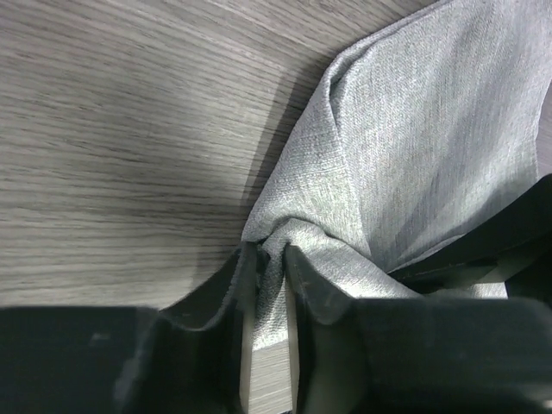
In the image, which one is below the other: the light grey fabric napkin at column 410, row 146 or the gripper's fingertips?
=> the gripper's fingertips
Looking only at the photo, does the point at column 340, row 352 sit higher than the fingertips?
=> no
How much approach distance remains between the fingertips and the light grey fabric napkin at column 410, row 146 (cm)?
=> 5.3 centimeters
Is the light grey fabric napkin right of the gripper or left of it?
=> right
